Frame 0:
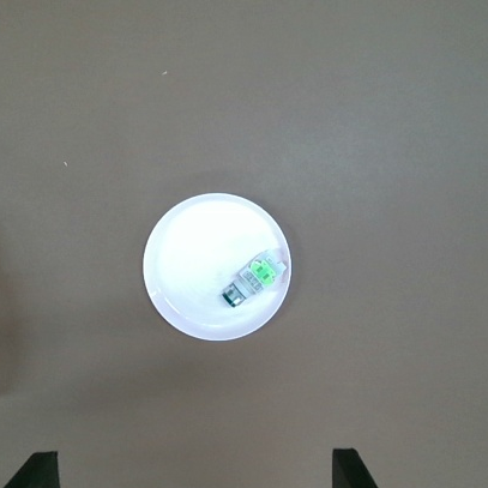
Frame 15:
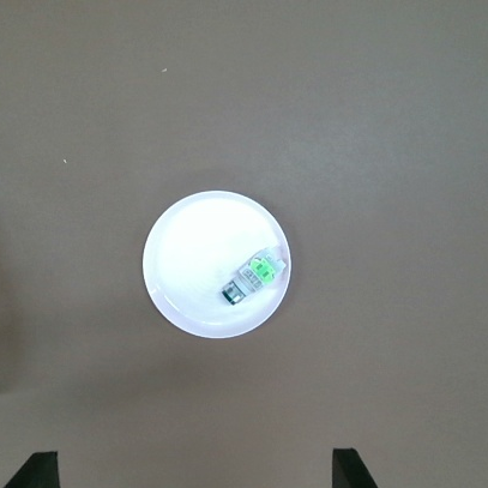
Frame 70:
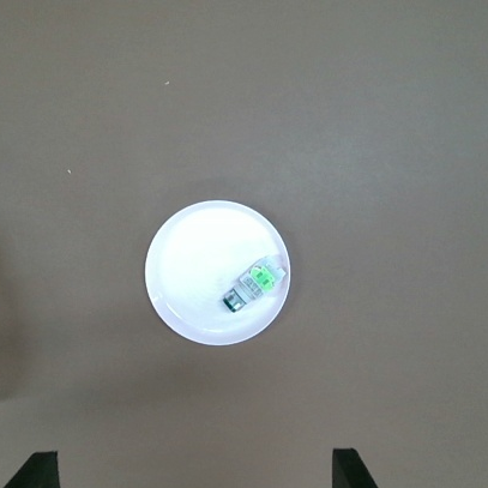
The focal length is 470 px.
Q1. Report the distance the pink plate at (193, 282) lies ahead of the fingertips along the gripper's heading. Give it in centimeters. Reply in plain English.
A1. Around 44.3 centimeters to go.

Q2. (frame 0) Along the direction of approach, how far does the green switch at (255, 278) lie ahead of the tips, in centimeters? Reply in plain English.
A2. The green switch at (255, 278) is 41.1 centimeters ahead.

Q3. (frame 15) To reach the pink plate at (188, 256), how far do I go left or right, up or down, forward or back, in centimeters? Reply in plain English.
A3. To get to the pink plate at (188, 256): 3.3 centimeters to the left, 5.1 centimeters up and 43.3 centimeters forward.

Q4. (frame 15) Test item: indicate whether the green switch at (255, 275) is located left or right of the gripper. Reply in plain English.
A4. Confirmed: right.

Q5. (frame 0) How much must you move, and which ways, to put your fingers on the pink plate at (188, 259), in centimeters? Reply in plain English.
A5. Head 3.3 centimeters to the left, 4.8 centimeters up and 43.3 centimeters forward.

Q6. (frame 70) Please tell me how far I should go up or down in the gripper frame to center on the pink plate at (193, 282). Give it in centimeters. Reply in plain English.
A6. The pink plate at (193, 282) is 1.8 centimeters up.

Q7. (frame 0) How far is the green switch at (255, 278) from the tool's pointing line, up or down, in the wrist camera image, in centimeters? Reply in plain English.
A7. Approximately 2.6 centimeters up.

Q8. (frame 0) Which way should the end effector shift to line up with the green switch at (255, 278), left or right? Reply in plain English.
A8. Right, I think.

